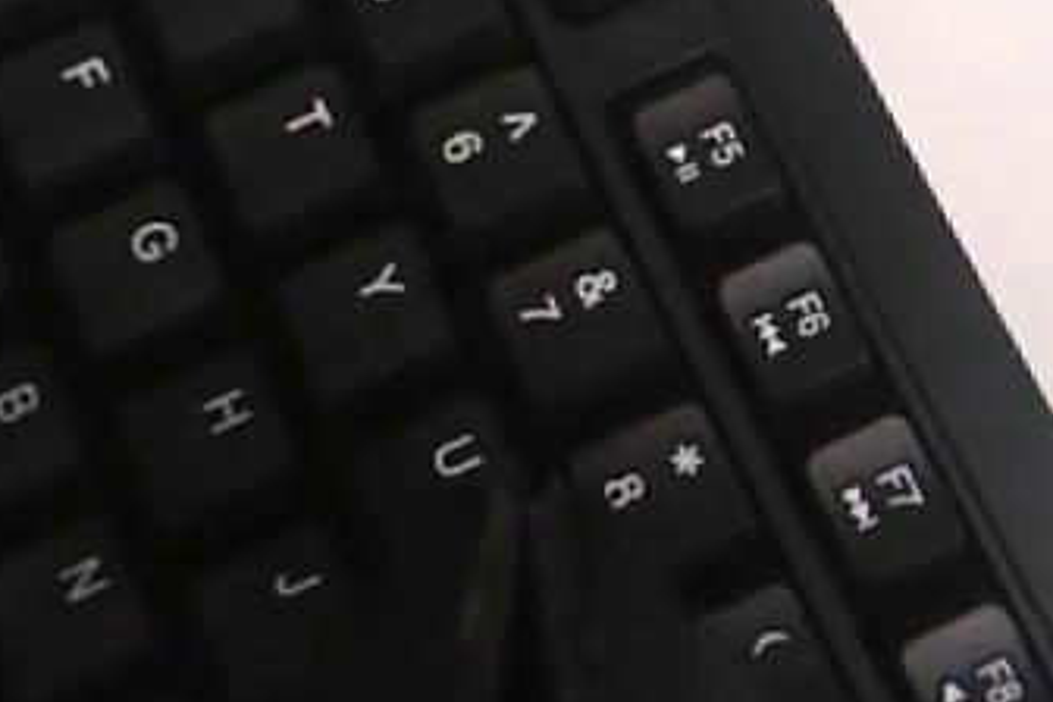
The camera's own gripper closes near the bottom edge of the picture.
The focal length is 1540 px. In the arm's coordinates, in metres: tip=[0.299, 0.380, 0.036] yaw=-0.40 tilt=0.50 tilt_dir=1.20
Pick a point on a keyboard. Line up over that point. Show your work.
Keyboard: at (180, 70)
Going straight down, the gripper lands at: (516, 646)
Error right in the image ≈ -0.036 m
Error up in the image ≈ 0.057 m
Image right, in the arm's axes = (cos(yaw), sin(yaw)) = (cos(-0.40), sin(-0.40)) = (0.921, -0.389)
Image up, in the arm's axes = (-sin(yaw), cos(yaw)) = (0.389, 0.921)
Move = error right × image right + error up × image up = -0.036 × (0.921, -0.389) + 0.057 × (0.389, 0.921) = (-0.011, 0.067) m
Target = tip + move = (0.299, 0.380) + (-0.011, 0.067) = (0.288, 0.447) m
Distance to move = √((-0.011)² + 0.067²) = 0.068 m
Lined up already (within 0.02 m)? 0.068 ≥ 0.02, so no
